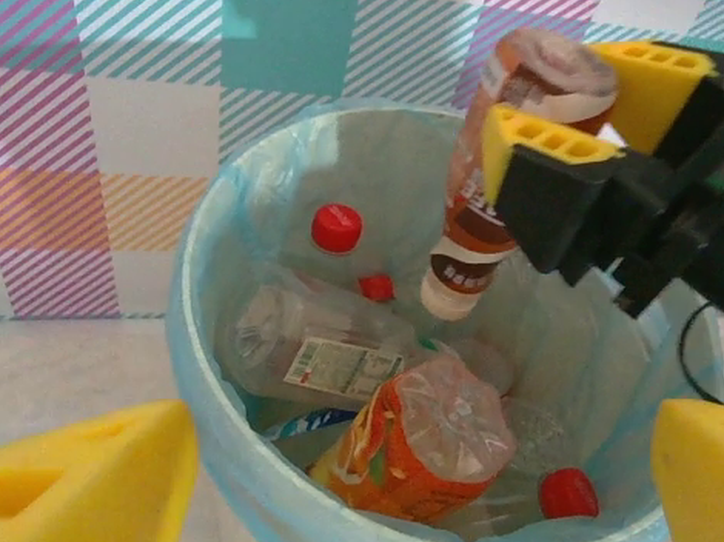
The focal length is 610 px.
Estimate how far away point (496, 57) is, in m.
0.261
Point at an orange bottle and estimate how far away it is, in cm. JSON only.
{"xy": [405, 441], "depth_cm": 24.5}
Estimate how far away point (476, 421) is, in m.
0.261
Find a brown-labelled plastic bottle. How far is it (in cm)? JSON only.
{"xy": [473, 220], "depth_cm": 29.1}
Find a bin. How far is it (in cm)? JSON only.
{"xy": [205, 294], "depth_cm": 26.3}
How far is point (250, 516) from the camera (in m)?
0.218
